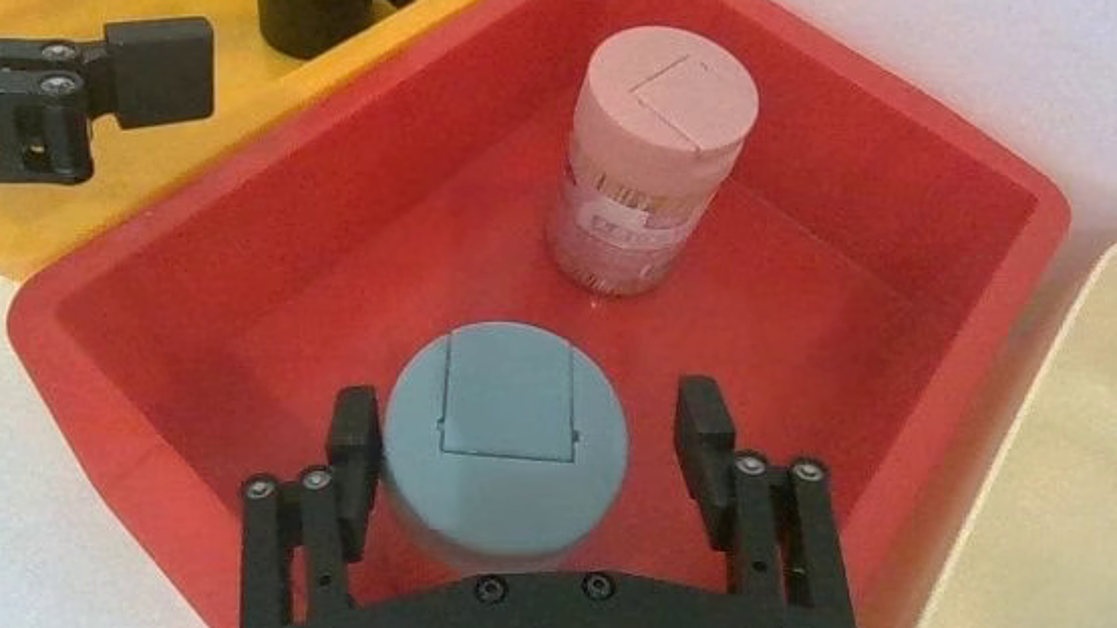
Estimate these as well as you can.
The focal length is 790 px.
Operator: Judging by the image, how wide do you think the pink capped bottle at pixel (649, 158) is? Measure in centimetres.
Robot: 4.6cm
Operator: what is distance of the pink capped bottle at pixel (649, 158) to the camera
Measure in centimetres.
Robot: 21.5cm
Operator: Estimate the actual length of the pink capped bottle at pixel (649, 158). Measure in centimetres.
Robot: 8.9cm
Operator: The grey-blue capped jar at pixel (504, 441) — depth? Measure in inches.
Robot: 6.1in
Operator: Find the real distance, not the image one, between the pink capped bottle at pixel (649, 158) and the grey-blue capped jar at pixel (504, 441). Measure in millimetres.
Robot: 95mm
